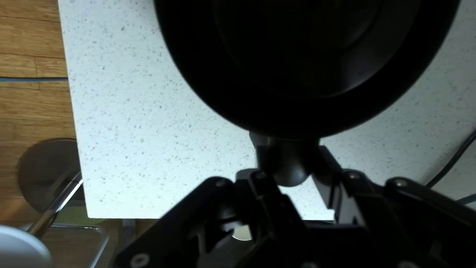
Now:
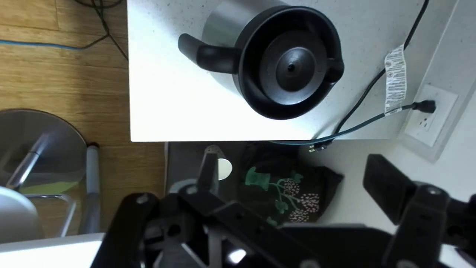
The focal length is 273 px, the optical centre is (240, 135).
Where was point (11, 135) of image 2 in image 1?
[56, 164]
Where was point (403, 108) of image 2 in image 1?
out of view
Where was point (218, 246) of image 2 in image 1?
on the gripper
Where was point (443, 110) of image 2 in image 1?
out of view
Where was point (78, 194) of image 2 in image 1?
[115, 225]
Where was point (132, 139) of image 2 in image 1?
[89, 215]
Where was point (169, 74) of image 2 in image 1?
[132, 129]
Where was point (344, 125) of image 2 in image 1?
hidden
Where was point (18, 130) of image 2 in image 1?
[62, 159]
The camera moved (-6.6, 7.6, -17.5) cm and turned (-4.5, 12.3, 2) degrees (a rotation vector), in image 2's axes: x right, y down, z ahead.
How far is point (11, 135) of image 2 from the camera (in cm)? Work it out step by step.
In image 1: (56, 164)
Lens distortion: small
With the camera's turn undone = (56, 164) rotated by (4.5, -12.3, -2) degrees = (-43, 155)
Shift in x = -43 - 11 = -54 px
Pixels from centre = -43 - 240 = -283 px
Depth = (focal length × move right - pixels from centre × move ahead) / shift = (273 × (-6.6) - (-283) × (-17.5)) / (-54) = (-1801.8 - 4952.5) / (-54) = -6754.3 / (-54) = 125.1 cm
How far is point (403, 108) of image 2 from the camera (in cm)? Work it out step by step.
In image 1: out of view, so can't triangulate
Depth ≈ 59.1 cm
